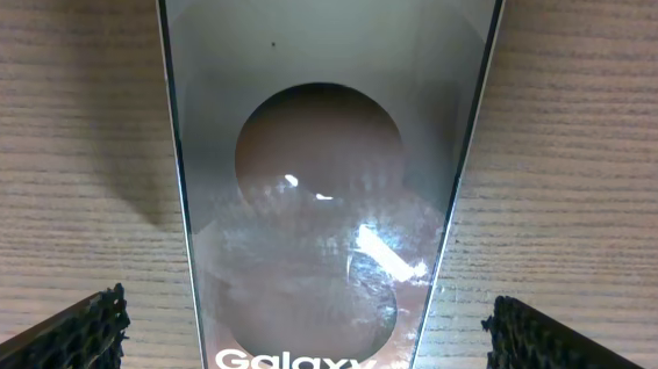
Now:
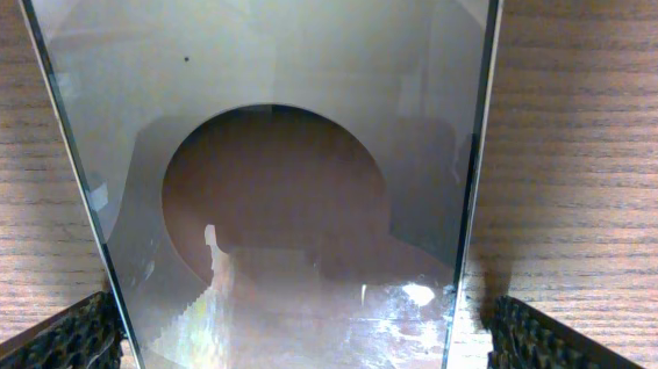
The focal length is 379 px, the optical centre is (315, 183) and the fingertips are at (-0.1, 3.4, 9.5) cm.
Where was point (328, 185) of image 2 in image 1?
[359, 149]
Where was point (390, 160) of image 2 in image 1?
[406, 131]
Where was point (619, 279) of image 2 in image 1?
[569, 229]
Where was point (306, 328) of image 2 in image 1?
[329, 256]
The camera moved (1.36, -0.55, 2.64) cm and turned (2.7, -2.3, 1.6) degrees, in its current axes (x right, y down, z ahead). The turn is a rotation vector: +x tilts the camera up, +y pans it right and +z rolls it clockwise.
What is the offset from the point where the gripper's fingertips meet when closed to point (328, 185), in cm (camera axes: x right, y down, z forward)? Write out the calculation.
In image 1: (359, 149)
Lens distortion: small
Corrected for the turn = (359, 149) rotated by (-2.7, 2.3, -1.6) degrees = (374, 165)
Shift in x = 374 - 328 = 46 px
Pixels from centre = 374 - 315 = 59 px
Depth = (focal length × move right - pixels from centre × move ahead) / shift = (379 × 1.36 - 59 × 2.64) / 46 = (515.44 - 155.76) / 46 = 359.68 / 46 = 7.8 cm
Right of the camera = (x - centre x) × depth / focal length = (328 - 315) × 7.8 / 379 = 0.3 cm
Down from the camera = (y - centre y) × depth / focal length = (185 - 183) × 7.8 / 379 = 0.0 cm
Offset = (right, down, depth) - fingertips = (0.3, 0.0, 7.8) - (-0.1, 3.4, 9.5) = (0.4, -3.4, -1.7) cm
Would closing now pinch that exact spot? no
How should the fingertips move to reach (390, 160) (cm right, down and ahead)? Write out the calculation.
In image 1: (406, 131)
Lens distortion: small
Corrected for the turn = (406, 131) rotated by (-2.7, 2.3, -1.6) degrees = (420, 146)
Shift in x = 420 - 390 = 30 px
Pixels from centre = 420 - 315 = 105 px
Depth = (focal length × move right - pixels from centre × move ahead) / shift = (379 × 1.36 - 105 × 2.64) / 30 = (515.44 - 277.2) / 30 = 238.24 / 30 = 7.9 cm
Right of the camera = (x - centre x) × depth / focal length = (390 - 315) × 7.9 / 379 = 1.6 cm
Down from the camera = (y - centre y) × depth / focal length = (160 - 183) × 7.9 / 379 = -0.5 cm
Offset = (right, down, depth) - fingertips = (1.6, -0.5, 7.9) - (-0.1, 3.4, 9.5) = (1.7, -3.9, -1.6) cm
Would closing now pinch that exact spot? no
